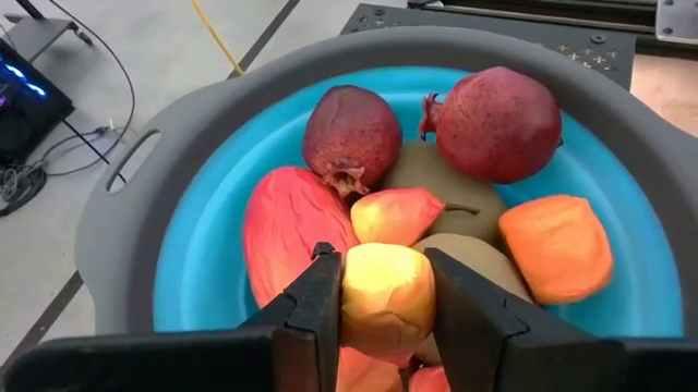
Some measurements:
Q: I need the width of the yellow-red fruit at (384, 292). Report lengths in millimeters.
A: Somewhere near 23 millimeters.
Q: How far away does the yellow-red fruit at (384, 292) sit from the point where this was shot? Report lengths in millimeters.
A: It's roughly 83 millimeters from the lens.
